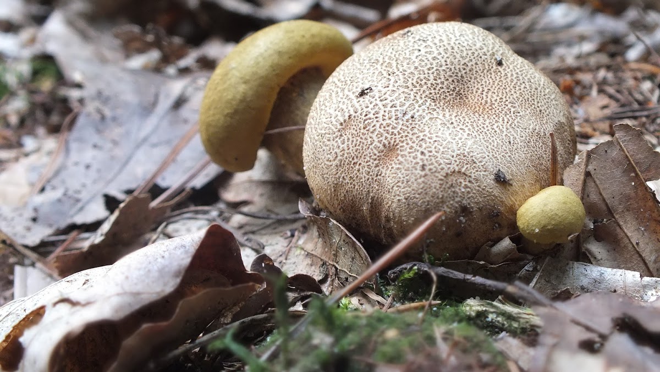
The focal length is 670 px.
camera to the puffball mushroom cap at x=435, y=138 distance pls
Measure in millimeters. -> 127mm.
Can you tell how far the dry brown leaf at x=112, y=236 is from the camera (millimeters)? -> 169mm.
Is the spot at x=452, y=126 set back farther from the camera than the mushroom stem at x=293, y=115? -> No.
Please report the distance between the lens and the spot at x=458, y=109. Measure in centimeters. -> 13.3cm.
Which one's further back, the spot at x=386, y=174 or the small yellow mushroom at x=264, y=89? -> The small yellow mushroom at x=264, y=89.
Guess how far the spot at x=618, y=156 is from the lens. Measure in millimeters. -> 131mm.
